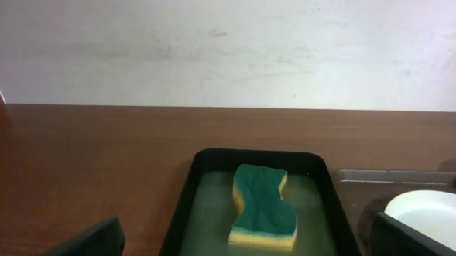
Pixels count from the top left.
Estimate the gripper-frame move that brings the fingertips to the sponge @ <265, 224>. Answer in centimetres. Move 1.9 cm to the right, 12.6 cm down and 12.9 cm forward.
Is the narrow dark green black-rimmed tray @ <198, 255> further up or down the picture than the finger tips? In the picture, the narrow dark green black-rimmed tray @ <198, 255> appears further down.
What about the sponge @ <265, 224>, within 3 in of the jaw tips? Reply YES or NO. NO
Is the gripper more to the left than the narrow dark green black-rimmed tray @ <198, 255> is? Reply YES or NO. NO
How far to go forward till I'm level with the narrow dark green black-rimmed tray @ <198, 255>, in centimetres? Roughly 11.1 cm ahead of the tips.
